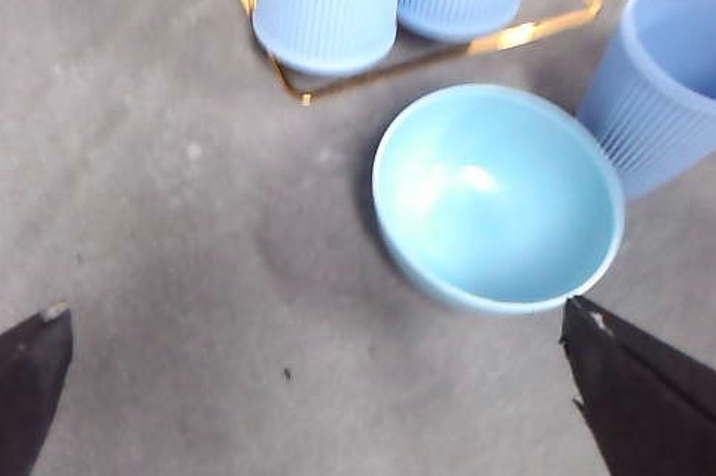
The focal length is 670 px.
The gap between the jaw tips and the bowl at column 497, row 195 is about 27 centimeters.
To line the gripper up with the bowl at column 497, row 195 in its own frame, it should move 10 centimeters right and 8 centimeters down.
